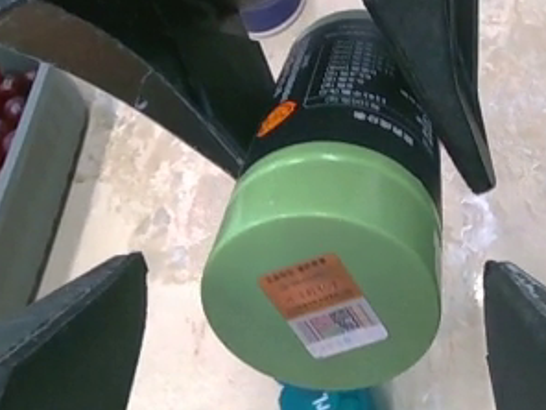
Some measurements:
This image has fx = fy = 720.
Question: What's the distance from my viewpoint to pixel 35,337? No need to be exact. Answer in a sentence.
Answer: Pixel 35,337 sits 11 centimetres from the camera.

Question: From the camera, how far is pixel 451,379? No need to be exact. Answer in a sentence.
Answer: Pixel 451,379 sits 32 centimetres from the camera.

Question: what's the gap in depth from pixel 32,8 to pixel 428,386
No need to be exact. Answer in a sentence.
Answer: Measured from the camera, pixel 428,386 sits behind pixel 32,8 by 17 centimetres.

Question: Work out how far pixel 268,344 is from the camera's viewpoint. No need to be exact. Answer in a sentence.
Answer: The depth of pixel 268,344 is 16 centimetres.

